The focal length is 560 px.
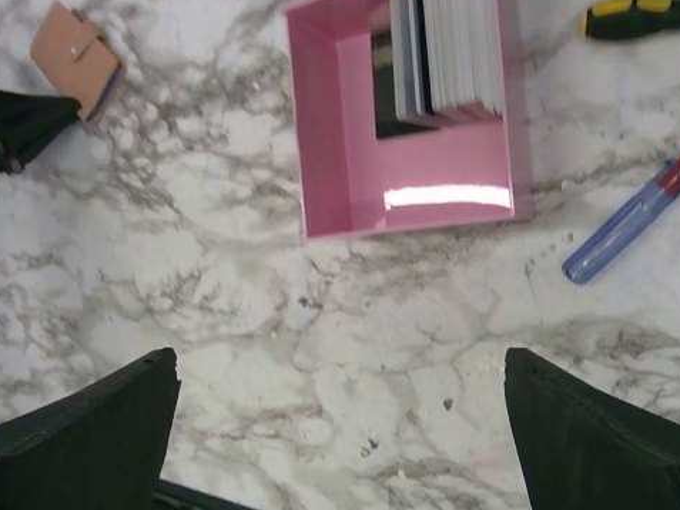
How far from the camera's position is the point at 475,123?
0.406 m

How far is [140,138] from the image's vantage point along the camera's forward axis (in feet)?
1.923

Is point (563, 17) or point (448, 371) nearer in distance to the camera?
point (563, 17)

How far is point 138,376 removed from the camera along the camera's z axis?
4.84 inches

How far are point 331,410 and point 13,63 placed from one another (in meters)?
0.561

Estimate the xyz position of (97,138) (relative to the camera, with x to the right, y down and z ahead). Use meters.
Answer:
(-0.261, -0.125, 0.617)

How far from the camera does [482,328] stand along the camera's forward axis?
41.8cm

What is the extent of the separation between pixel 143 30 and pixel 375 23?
0.270 meters

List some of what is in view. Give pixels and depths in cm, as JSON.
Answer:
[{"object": "card holder", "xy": [74, 54], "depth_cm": 59.9}, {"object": "blue-and-red screwdriver", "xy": [642, 211], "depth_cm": 35.1}, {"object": "pink tray", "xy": [328, 126], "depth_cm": 44.4}, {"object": "credit cards", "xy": [446, 51], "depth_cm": 36.3}]

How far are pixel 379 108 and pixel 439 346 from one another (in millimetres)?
193

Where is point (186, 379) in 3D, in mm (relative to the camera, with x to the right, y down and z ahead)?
(-157, 128, 571)

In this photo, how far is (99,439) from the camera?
0.103 metres

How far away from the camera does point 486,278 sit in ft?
1.362

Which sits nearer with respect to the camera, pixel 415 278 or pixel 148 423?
pixel 148 423

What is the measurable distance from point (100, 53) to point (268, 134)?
221 millimetres

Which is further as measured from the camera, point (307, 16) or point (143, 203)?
point (143, 203)

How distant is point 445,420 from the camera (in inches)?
17.14

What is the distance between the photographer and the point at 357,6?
1.331 feet
